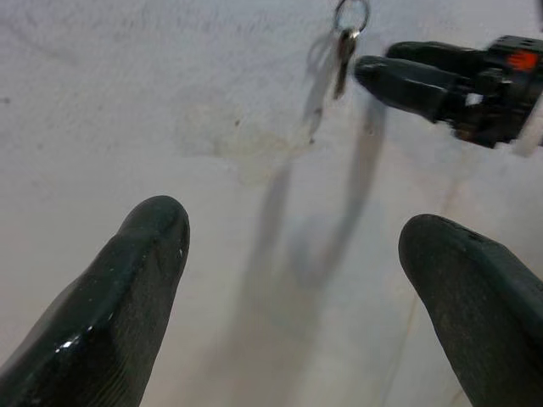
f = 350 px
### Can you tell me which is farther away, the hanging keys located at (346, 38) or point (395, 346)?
point (395, 346)

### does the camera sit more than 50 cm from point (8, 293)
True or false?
False.

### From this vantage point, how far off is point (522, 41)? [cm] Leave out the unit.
20.4

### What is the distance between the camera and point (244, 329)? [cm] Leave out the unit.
37.3

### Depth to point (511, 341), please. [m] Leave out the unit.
0.061

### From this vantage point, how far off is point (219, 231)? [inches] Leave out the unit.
11.9

